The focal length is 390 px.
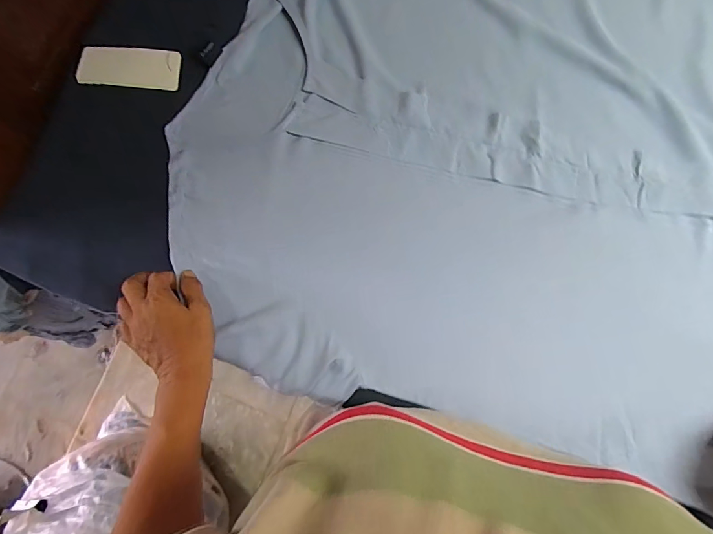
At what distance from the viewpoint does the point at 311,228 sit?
0.42 meters

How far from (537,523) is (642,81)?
47.0 centimetres

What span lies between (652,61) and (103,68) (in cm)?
63.9

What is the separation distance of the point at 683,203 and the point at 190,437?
0.55 m

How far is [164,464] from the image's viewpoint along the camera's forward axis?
30.9 cm

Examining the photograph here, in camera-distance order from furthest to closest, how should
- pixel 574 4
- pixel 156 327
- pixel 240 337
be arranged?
pixel 574 4 > pixel 240 337 > pixel 156 327

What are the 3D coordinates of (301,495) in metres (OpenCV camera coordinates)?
(-0.029, 0.120, 0.203)

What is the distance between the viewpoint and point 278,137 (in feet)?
1.45

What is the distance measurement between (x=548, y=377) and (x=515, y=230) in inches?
6.38

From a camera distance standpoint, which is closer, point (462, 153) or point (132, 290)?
point (132, 290)

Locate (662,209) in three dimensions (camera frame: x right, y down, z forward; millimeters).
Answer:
(332, -62, 419)

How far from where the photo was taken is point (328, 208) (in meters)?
0.43

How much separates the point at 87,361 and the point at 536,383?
144.0 cm

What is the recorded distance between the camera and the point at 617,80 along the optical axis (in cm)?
43.5

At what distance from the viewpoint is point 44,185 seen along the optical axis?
1.486ft

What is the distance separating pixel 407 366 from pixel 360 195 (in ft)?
0.64

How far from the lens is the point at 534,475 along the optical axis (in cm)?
24.6

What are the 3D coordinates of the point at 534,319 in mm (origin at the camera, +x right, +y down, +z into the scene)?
(196, 58, 427)

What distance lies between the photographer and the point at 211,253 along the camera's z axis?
1.394ft

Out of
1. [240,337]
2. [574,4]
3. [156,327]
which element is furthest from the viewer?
[574,4]

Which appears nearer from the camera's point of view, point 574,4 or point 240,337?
point 240,337

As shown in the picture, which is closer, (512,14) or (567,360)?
(567,360)

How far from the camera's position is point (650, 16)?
449mm
